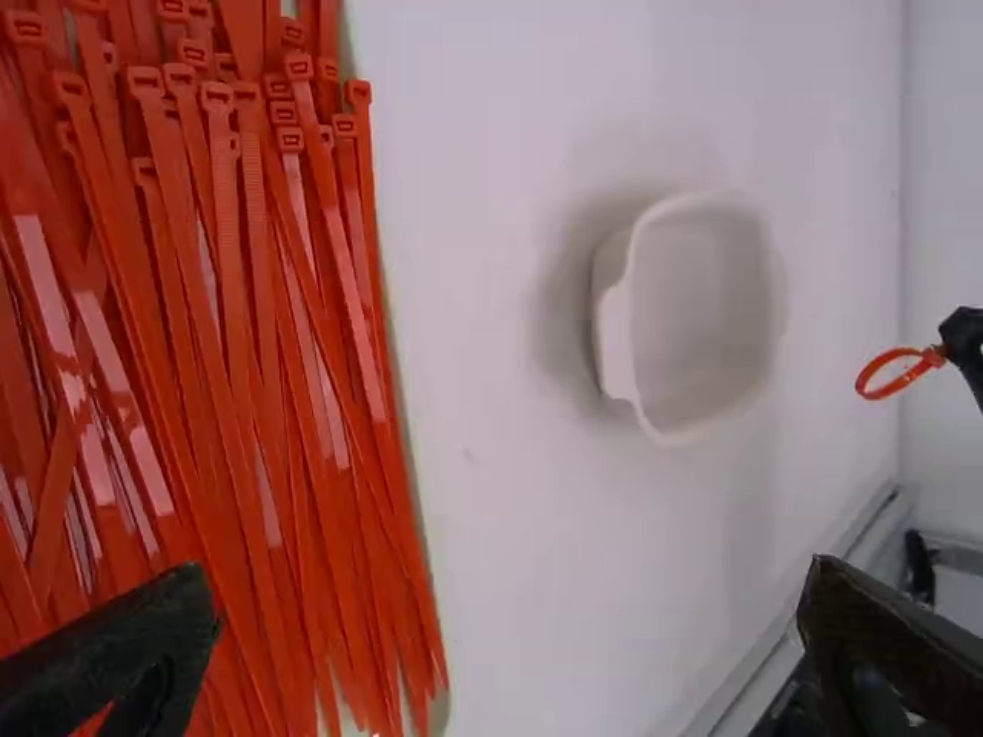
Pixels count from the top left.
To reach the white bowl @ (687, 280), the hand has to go right.
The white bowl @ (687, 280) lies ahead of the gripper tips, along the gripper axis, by 34.0 cm.
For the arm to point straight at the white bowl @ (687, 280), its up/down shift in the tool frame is 5.4 cm down.
